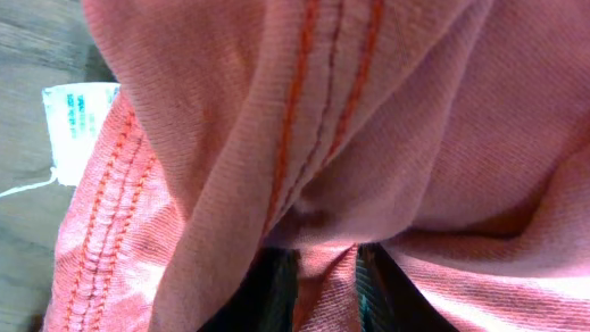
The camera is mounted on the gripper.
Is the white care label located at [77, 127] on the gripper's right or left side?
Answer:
From what I can see, left.
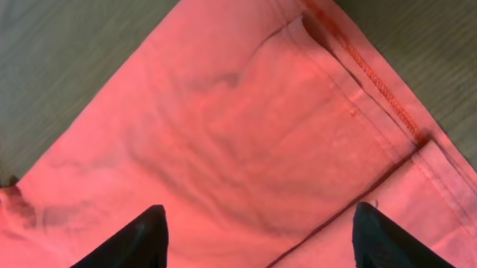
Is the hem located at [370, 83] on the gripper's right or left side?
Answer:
From what I can see, right.
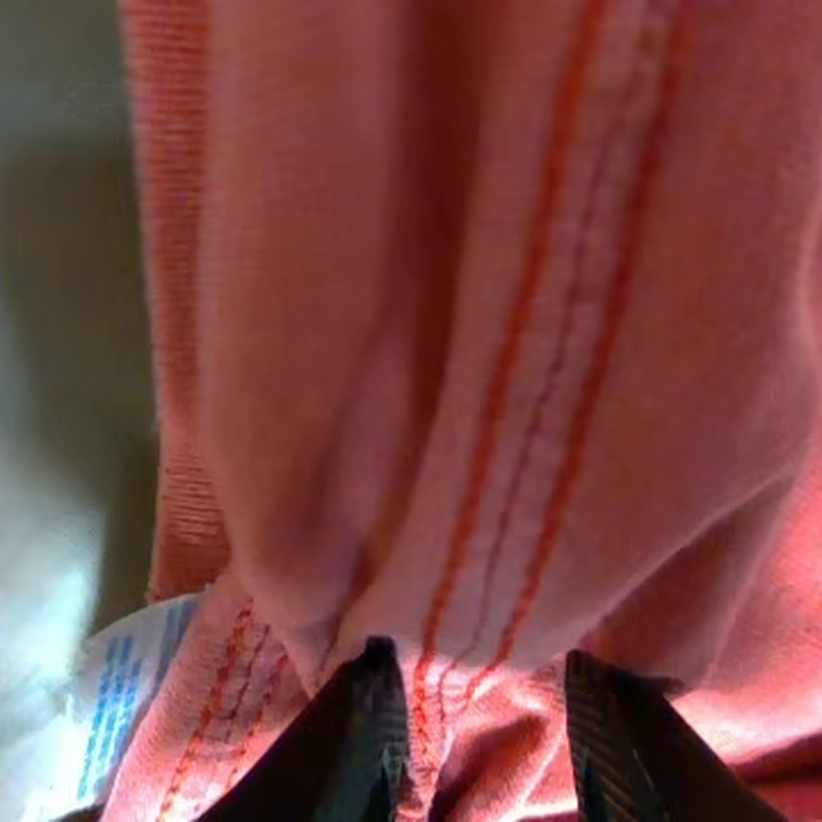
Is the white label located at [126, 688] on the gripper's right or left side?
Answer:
From what I can see, left.
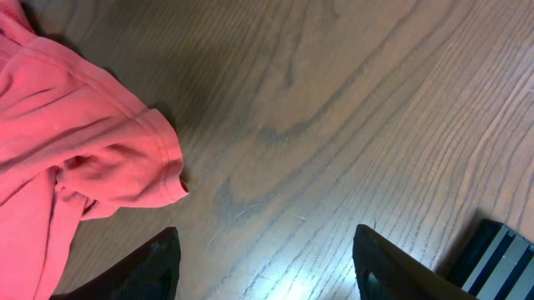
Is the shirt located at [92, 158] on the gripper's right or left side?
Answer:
From what I can see, left.
